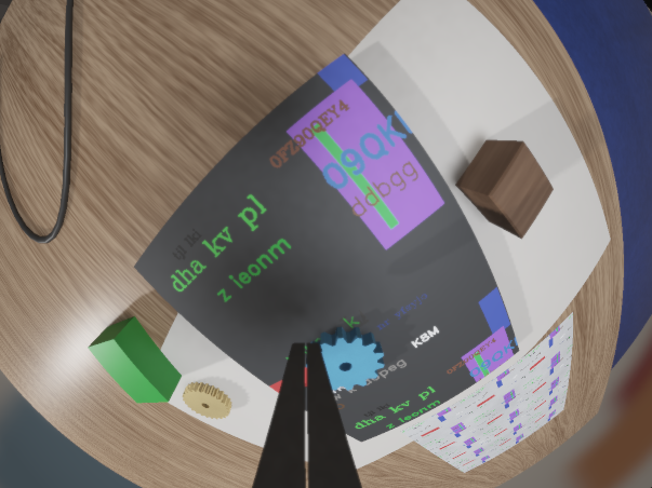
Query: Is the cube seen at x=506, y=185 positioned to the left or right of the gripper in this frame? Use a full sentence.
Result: To bring the tool in line with the cube seen at x=506, y=185, nudge it right.
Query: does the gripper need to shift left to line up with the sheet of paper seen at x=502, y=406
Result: no
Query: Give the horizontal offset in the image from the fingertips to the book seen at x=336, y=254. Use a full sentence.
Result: Relative to the jaws, the side-to-side position of the book seen at x=336, y=254 is 0.6 in right.
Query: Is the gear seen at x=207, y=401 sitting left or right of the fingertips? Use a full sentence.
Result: For alignment with the gear seen at x=207, y=401, the direction of travel is left.
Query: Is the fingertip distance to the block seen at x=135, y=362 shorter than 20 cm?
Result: yes
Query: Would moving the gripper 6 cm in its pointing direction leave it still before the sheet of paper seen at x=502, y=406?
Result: no
